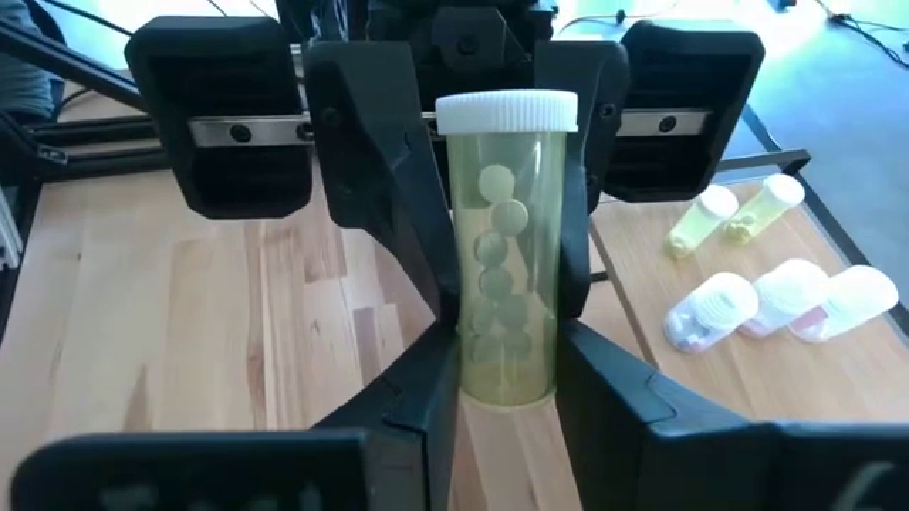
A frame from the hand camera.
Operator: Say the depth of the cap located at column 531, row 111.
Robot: 8.6 cm
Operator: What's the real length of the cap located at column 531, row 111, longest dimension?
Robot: 2.8 cm
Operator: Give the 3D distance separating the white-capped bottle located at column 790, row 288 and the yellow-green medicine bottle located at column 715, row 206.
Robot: 6.9 cm
